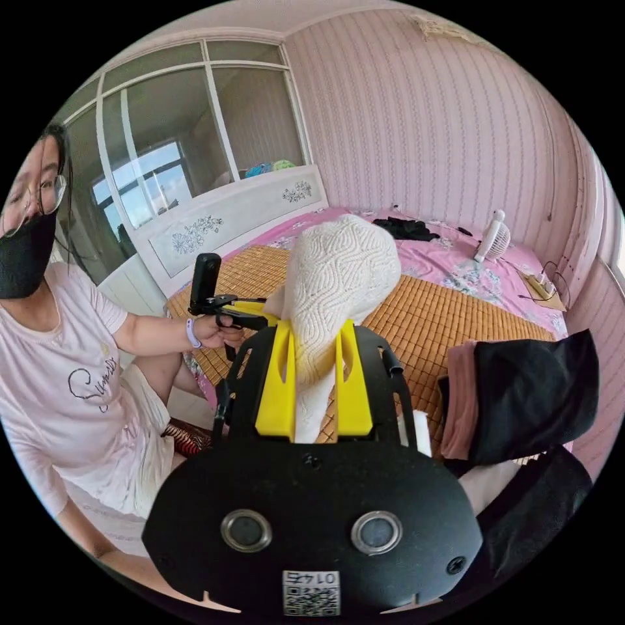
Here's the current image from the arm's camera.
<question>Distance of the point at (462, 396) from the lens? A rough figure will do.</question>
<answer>about 13 inches</answer>
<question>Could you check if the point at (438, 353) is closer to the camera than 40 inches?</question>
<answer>yes</answer>
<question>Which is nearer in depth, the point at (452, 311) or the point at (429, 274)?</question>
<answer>the point at (452, 311)</answer>
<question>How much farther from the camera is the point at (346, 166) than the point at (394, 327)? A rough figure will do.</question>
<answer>about 40 inches</answer>
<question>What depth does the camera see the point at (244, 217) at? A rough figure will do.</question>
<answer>about 59 inches</answer>
